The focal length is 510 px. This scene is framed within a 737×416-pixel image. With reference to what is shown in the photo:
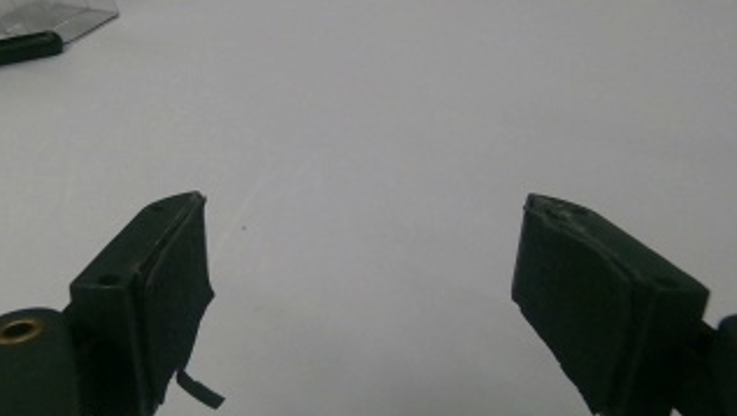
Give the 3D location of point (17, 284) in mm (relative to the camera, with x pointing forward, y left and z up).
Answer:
(192, 143, -31)

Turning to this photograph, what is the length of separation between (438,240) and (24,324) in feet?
0.488

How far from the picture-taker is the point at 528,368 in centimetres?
15.4

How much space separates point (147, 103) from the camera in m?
0.288

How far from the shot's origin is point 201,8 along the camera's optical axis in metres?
0.387

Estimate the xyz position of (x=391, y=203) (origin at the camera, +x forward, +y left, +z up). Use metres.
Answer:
(0.209, -0.009, 0.002)

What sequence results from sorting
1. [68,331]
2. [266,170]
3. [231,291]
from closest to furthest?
[68,331], [231,291], [266,170]

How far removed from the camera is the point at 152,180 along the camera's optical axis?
0.770 feet

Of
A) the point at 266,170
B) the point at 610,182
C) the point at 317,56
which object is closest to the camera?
the point at 610,182

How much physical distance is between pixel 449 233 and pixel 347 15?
0.215 m

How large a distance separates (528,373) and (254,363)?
8.4 cm

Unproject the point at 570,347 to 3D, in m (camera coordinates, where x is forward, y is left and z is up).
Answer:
(0.087, -0.034, -0.023)

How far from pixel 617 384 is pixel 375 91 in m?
0.217

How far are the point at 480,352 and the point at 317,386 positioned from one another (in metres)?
0.051

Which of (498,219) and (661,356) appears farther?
(498,219)

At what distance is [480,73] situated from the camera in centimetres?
27.6

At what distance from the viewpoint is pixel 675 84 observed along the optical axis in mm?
250

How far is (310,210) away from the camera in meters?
0.210

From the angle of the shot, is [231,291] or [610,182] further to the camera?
[610,182]

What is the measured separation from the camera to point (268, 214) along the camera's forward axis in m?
0.211

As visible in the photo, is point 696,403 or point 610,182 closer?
point 696,403

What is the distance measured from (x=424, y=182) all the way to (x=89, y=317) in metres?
0.167

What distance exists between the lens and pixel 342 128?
25.1cm
